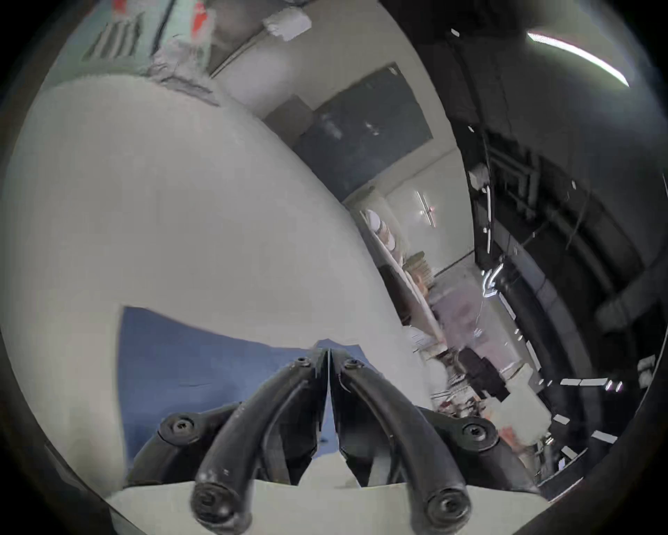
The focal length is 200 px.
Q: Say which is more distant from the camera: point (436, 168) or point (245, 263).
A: Point (436, 168)
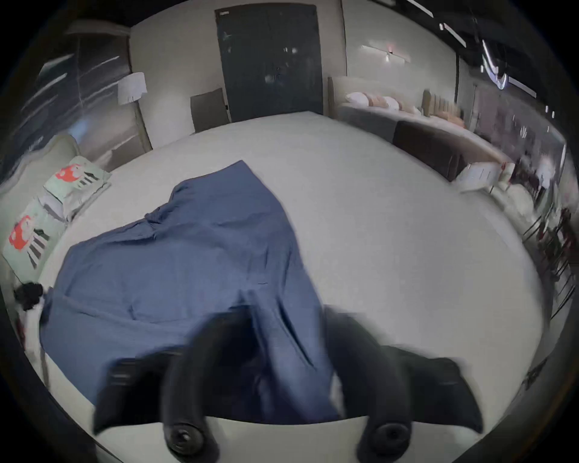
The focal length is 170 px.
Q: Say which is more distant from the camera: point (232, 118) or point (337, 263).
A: Point (232, 118)
